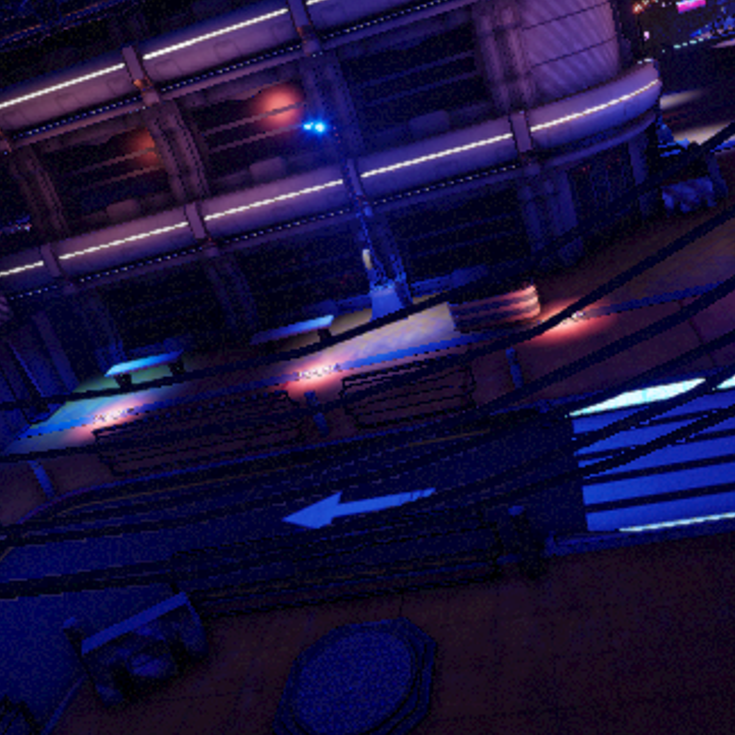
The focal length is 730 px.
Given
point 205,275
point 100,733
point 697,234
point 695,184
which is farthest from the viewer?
point 205,275

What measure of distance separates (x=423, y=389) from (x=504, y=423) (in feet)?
8.48

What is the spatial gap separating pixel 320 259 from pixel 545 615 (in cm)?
1493

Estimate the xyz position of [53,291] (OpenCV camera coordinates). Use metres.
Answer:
(-10.03, -2.58, 23.82)

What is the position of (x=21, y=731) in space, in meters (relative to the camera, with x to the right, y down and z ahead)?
(-4.89, 5.09, 11.37)

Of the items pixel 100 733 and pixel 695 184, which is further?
pixel 695 184

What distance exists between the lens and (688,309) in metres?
2.10

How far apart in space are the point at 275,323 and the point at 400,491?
37.1 feet

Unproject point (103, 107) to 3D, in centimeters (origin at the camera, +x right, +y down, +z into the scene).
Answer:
(-764, -763, 2081)

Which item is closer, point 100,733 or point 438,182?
point 100,733

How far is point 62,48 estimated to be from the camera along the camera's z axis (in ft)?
67.9

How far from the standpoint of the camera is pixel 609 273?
1918 centimetres

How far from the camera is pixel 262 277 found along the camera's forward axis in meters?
23.2

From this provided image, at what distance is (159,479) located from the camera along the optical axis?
55.3ft

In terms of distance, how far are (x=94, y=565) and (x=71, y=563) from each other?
663 mm

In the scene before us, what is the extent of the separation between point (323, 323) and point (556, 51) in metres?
9.84

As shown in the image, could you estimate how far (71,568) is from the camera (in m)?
15.0

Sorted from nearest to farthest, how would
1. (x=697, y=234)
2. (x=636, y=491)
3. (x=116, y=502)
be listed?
(x=697, y=234) < (x=636, y=491) < (x=116, y=502)

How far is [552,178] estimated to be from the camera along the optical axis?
19618 mm

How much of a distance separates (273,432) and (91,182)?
39.0ft

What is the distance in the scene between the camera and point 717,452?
1160cm

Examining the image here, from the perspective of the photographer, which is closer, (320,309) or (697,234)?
(697,234)

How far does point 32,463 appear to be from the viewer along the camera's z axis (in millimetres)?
17309
